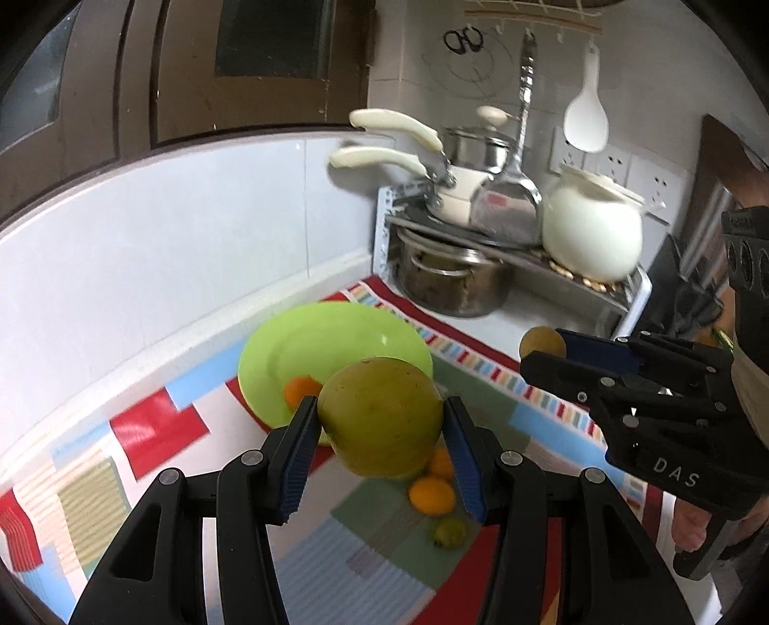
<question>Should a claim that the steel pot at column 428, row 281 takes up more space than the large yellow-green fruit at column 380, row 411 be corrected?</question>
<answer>no</answer>
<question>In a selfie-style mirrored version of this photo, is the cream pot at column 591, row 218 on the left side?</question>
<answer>yes</answer>
